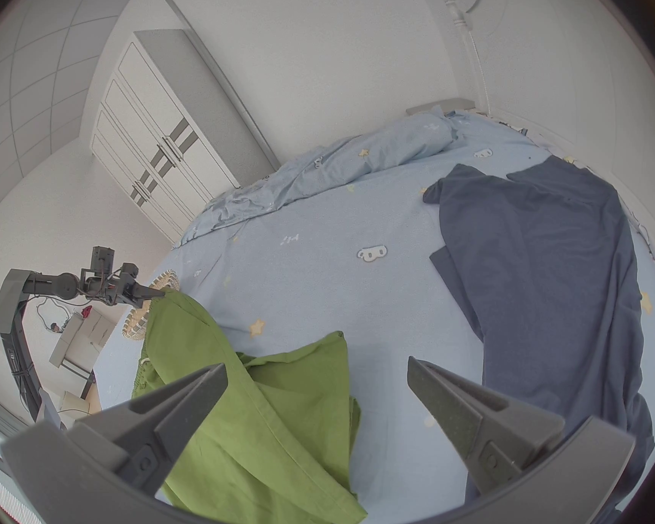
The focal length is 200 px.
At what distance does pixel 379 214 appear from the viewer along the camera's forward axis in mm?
403

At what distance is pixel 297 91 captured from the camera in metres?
1.19

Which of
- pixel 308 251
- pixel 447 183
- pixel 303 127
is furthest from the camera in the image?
pixel 303 127

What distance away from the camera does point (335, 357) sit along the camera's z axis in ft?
0.62

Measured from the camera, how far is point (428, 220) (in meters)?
0.33

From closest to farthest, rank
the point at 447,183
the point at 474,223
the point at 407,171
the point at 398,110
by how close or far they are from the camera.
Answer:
1. the point at 474,223
2. the point at 447,183
3. the point at 407,171
4. the point at 398,110

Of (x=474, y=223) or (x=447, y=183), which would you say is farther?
(x=447, y=183)

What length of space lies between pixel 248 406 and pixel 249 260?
1.261 ft

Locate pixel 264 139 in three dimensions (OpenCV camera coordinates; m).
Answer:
(-0.527, -1.062, 1.493)

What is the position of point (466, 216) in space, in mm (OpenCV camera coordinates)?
(225, -75, 280)

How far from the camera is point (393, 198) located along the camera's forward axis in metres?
0.42

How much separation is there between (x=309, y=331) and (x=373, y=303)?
10.0 cm

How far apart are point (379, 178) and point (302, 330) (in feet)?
1.47

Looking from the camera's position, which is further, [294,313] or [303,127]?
[303,127]

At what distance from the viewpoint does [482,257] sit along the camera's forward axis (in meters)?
0.22

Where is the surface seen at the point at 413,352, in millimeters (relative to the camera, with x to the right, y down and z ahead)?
(98, 100, 200)

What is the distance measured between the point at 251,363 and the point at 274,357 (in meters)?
0.04

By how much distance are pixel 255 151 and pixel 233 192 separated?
1.985 ft

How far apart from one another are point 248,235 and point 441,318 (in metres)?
0.60

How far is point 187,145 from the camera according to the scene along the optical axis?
1.09 meters

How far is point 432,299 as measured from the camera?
0.767 ft

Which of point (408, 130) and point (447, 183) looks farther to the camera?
point (408, 130)

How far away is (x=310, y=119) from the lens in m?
1.33
